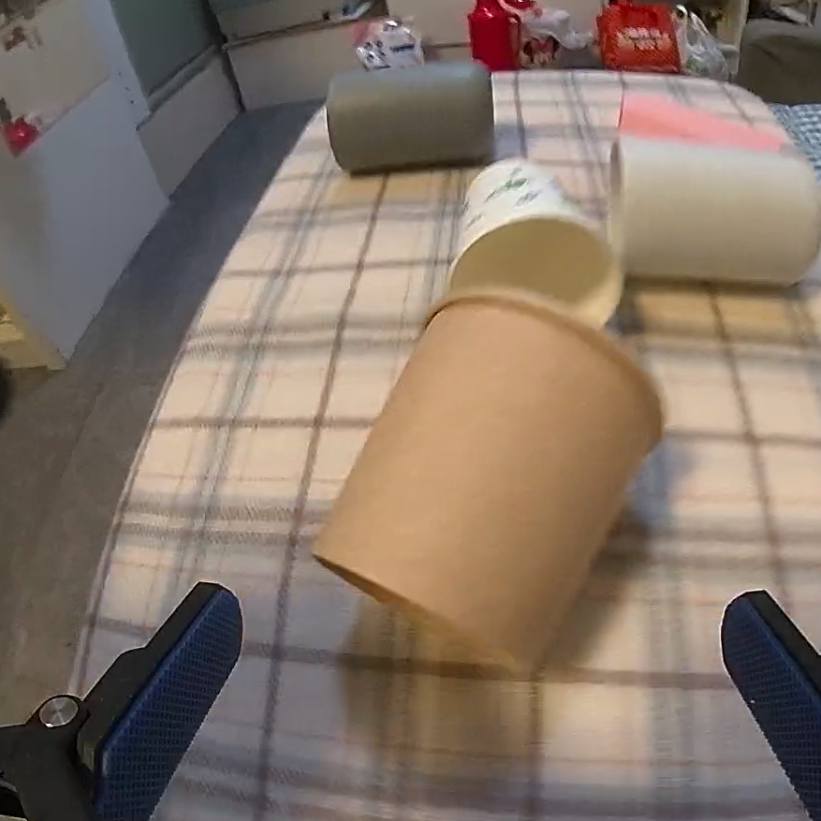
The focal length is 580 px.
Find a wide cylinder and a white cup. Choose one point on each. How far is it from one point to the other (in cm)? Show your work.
Wide cylinder: pixel (482, 498), depth ≈ 14.0 cm
White cup: pixel (523, 236), depth ≈ 21.3 cm
Difference across the image ≈ 9.1 cm
Depth difference = 21.3 − 14.0 = 7.3 cm
Distance = √(difference across the image² + depth difference²) = √(9.1² + 7.3²) = 11.7 cm
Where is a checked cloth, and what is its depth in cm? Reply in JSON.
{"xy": [383, 794], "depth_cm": 15.9}
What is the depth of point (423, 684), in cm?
18.1
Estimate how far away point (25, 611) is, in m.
0.719
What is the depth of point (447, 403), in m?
0.151
